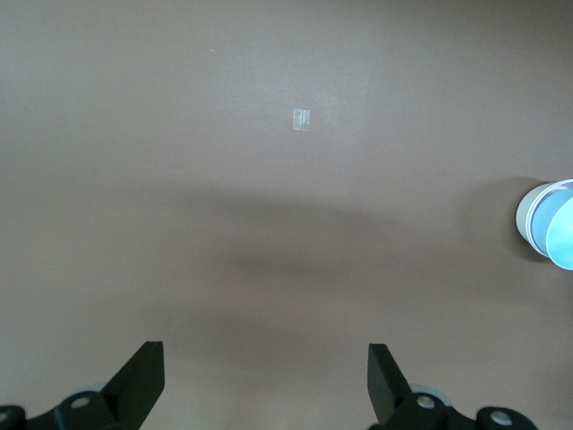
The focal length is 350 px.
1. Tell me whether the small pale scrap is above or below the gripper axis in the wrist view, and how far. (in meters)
That's 0.182 m up, gripper frame.
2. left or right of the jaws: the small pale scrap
Right, as far as I can tell.
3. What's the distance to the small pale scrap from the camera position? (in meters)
Roughly 0.508 m from the viewpoint.
